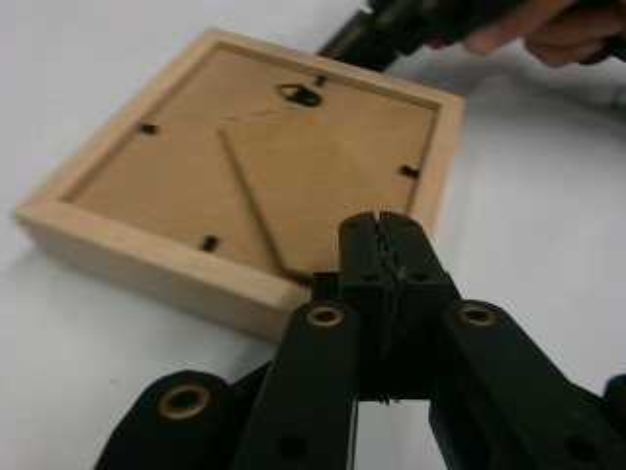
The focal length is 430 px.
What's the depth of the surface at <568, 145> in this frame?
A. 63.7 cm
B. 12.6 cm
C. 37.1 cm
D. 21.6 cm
D.
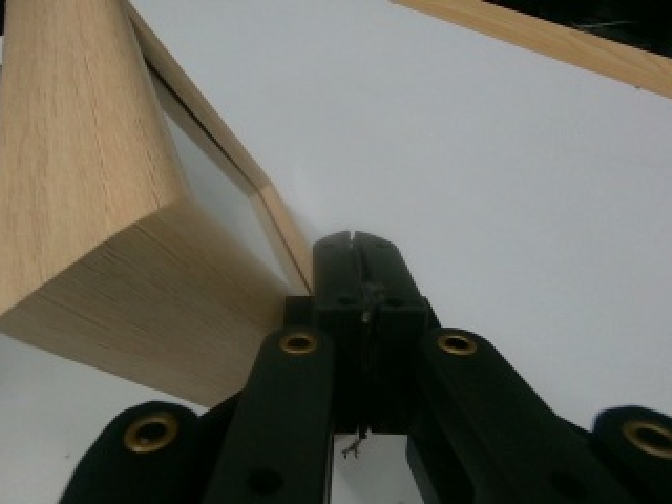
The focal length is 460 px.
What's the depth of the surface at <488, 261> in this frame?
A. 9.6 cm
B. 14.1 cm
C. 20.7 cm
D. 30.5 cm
C.
